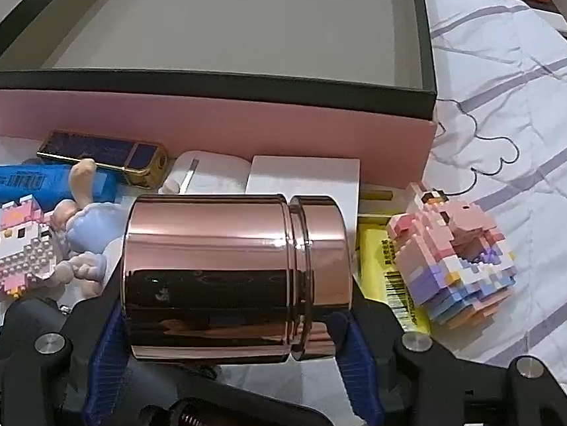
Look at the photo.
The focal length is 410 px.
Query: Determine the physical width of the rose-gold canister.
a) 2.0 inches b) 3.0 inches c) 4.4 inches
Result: a)
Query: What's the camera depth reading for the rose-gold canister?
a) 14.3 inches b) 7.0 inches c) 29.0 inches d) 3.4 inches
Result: d)
